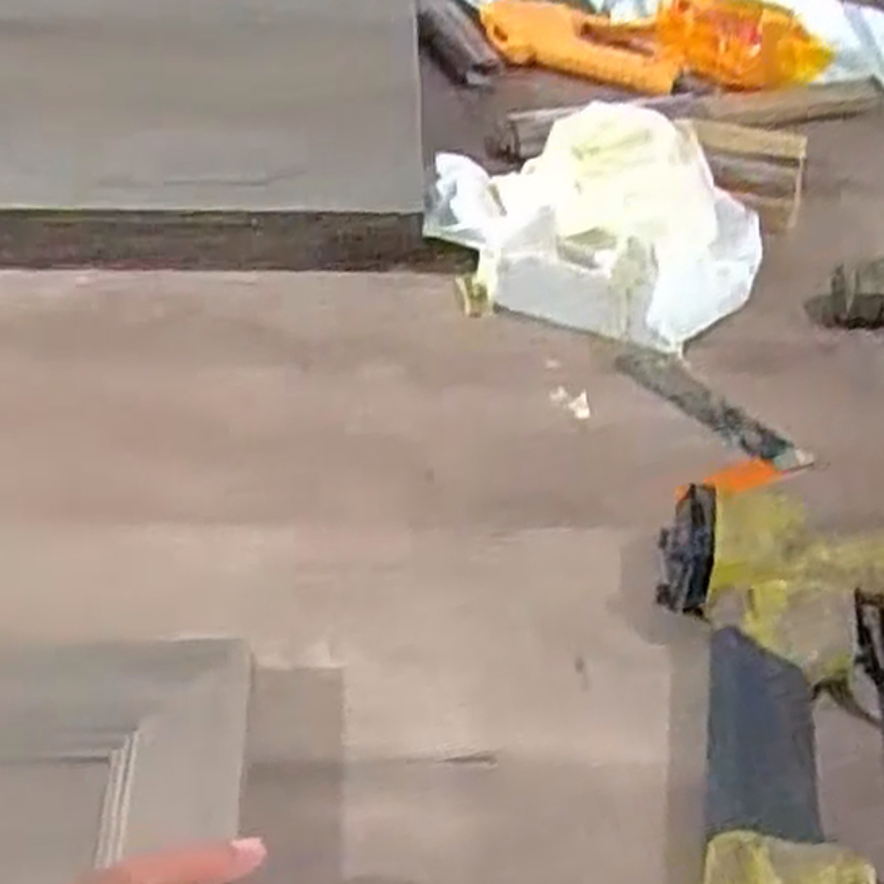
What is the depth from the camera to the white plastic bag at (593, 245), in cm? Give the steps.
Edges: (422, 232), (761, 232)
Actual span across the line of sight ~ 16.7 cm
Apparent span = 761 - 422 = 339 px
Focal length ~ 1170 px
Depth = focal length * actual span / apparent span = 1170 * 16.7 / 339 = 57.6 cm
